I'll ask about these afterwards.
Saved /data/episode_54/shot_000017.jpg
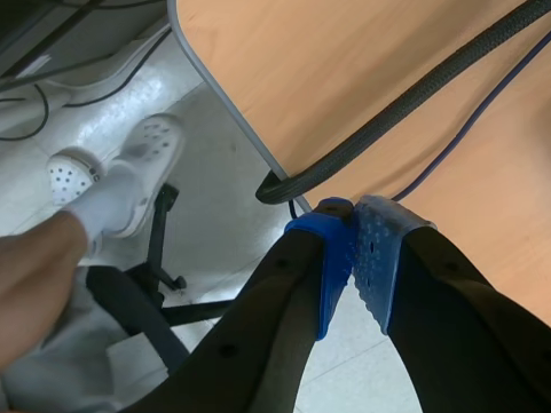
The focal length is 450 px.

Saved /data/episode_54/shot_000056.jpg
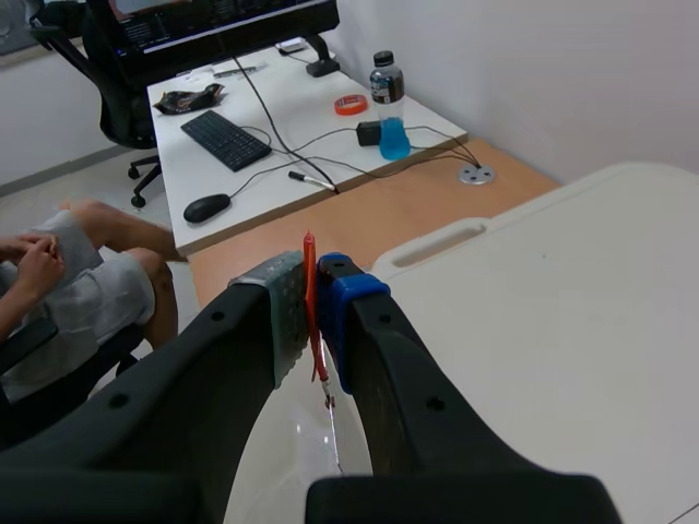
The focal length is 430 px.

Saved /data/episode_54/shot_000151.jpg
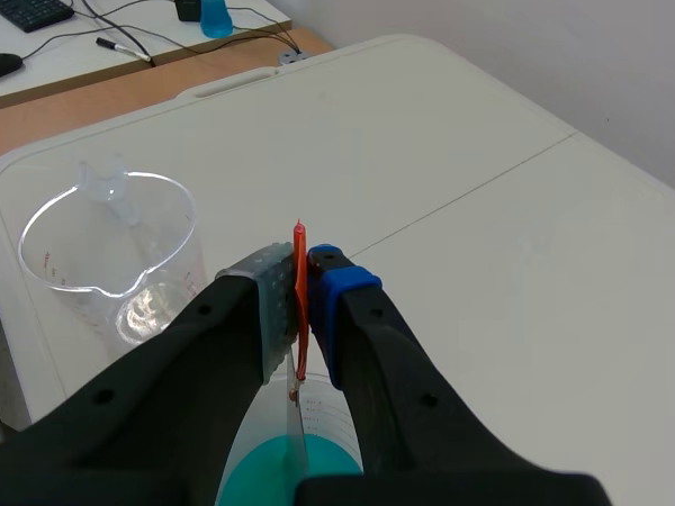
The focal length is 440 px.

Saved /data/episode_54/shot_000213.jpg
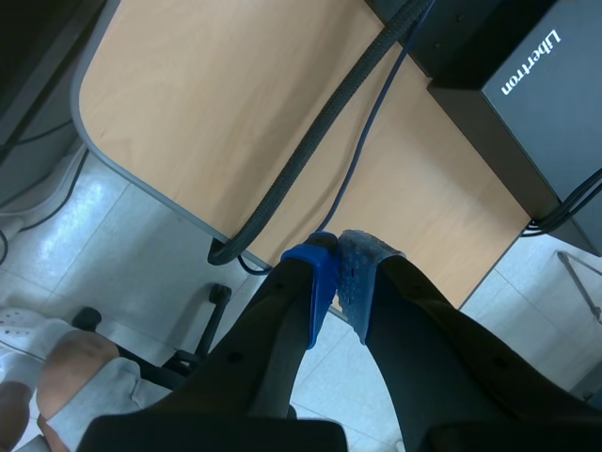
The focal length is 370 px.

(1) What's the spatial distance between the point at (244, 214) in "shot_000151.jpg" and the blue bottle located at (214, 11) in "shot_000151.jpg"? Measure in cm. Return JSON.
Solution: {"value_cm": 75.4}
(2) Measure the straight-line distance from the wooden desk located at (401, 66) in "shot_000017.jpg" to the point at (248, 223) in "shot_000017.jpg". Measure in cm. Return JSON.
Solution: {"value_cm": 94.9}
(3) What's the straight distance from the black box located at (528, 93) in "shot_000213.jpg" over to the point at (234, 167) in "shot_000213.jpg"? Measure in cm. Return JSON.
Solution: {"value_cm": 25.3}
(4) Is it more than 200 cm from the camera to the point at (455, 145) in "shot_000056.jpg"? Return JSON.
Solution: {"value": false}
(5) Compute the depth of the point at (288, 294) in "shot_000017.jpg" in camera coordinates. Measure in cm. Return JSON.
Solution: {"value_cm": 8.2}
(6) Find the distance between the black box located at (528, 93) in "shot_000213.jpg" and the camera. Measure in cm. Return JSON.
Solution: {"value_cm": 29.5}
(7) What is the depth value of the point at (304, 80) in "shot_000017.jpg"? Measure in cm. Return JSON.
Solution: {"value_cm": 34.2}
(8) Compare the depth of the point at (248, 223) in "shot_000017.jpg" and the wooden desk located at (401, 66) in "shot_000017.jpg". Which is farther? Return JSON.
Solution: {"value": "point at (248, 223) in \"shot_000017.jpg\""}
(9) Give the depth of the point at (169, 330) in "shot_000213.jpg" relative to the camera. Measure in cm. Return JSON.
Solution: {"value_cm": 124.6}
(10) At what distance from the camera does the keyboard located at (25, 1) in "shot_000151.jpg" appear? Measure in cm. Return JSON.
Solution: {"value_cm": 96.9}
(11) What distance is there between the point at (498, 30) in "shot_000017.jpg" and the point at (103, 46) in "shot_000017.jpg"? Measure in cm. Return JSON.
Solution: {"value_cm": 77.7}
